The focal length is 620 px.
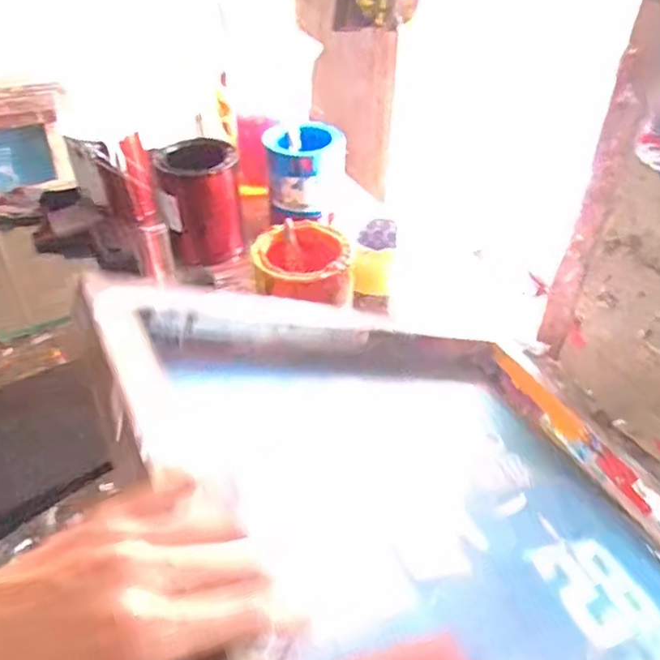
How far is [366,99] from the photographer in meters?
1.076

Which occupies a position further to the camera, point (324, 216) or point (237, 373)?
point (324, 216)

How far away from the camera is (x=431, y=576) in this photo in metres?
0.380

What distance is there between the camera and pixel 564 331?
792mm

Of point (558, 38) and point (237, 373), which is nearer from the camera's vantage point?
point (237, 373)

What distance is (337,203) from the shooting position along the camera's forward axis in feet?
2.903

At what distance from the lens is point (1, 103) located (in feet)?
4.675

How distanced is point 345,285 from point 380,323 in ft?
0.320

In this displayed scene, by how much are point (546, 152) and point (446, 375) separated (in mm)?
586

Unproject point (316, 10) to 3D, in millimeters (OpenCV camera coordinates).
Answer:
(-22, -530, 1031)

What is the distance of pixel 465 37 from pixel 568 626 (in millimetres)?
824

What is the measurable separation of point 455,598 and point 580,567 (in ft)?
0.444

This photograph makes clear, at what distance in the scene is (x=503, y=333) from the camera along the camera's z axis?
1.083 m

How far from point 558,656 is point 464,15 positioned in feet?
2.774

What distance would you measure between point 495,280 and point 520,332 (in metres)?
0.108

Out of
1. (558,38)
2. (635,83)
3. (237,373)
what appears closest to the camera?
(237,373)

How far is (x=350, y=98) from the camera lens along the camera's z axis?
107.1cm

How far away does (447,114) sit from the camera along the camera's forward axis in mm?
1016

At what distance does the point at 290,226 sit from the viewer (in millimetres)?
706

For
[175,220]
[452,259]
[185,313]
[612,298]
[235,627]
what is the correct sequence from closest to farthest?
1. [235,627]
2. [185,313]
3. [612,298]
4. [175,220]
5. [452,259]

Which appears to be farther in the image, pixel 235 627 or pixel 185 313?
pixel 185 313

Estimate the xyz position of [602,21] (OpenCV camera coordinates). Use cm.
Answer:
(42.0, -47.5, 94.7)

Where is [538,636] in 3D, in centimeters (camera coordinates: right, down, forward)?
(12.7, 18.7, 37.0)
